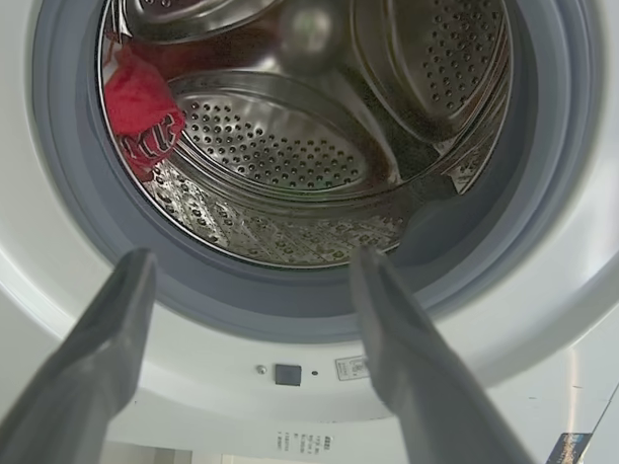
**What is the depth value of the clothes @ <141, 121> (cm)? Tell me briefly.**
I'd estimate 45.8 cm.

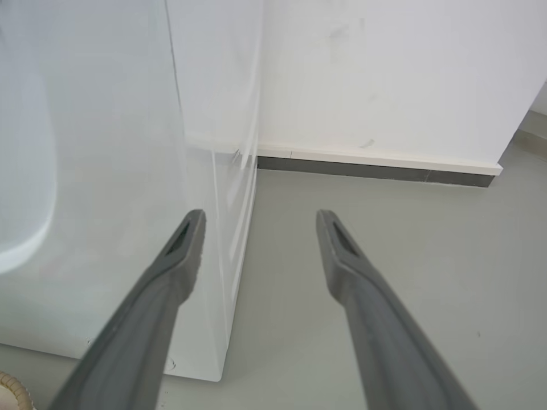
**What is the depth value of point <192, 222> (cm)? Tell me briefly.**
I'd estimate 9.8 cm.

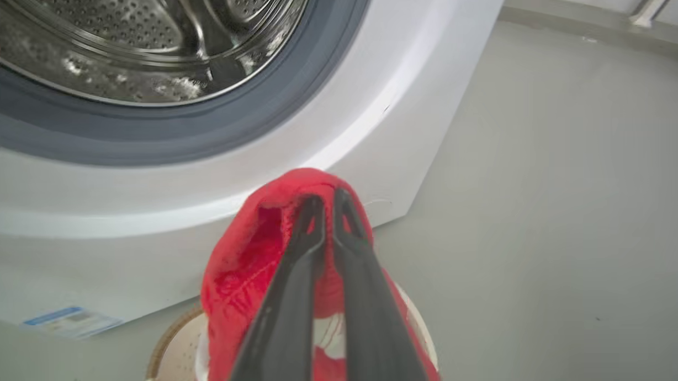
**What is the depth value of point <493, 106> (cm)? Tell me briefly.**
I'd estimate 83.5 cm.

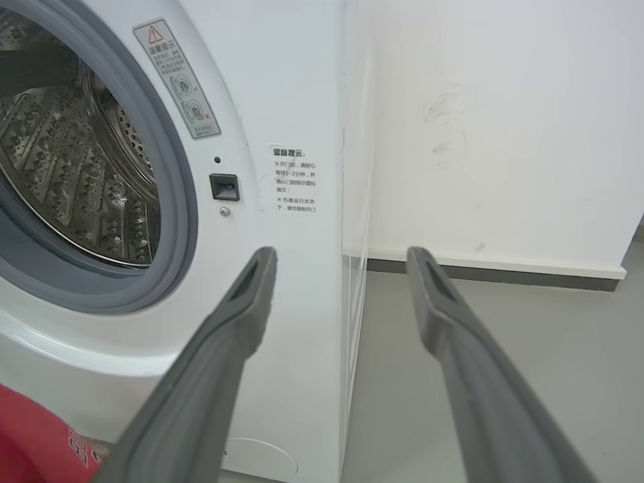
**What is the depth value of the white wall @ <512, 135> (cm)? Tell me briefly.**
I'd estimate 71.3 cm.

